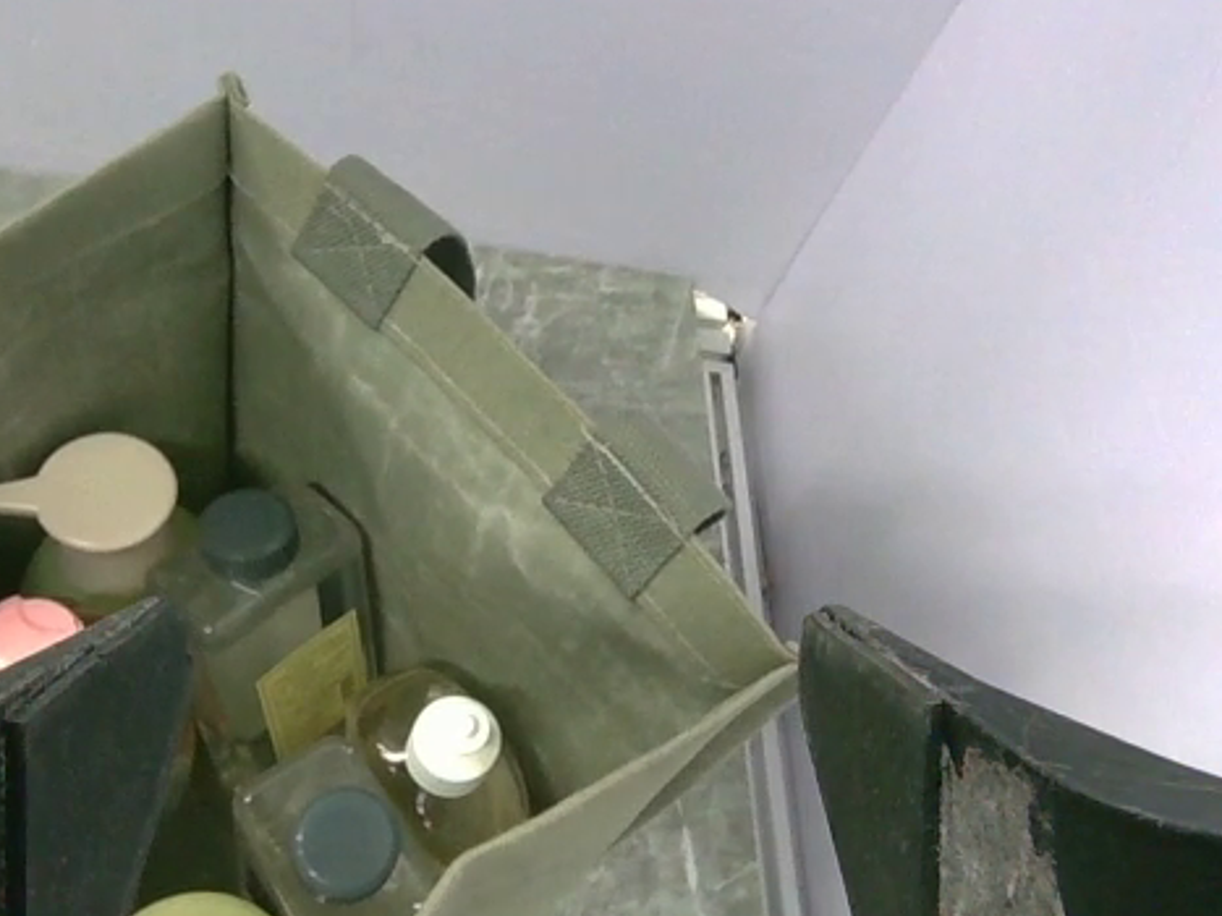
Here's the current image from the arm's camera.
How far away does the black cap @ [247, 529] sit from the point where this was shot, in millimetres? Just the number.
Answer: 374
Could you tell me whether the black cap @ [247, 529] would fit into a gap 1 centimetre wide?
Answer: No.
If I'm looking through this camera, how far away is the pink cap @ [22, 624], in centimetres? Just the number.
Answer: 31.2
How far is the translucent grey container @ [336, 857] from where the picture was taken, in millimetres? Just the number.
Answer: 322
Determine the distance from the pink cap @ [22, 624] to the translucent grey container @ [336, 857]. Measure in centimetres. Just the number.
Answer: 12.0
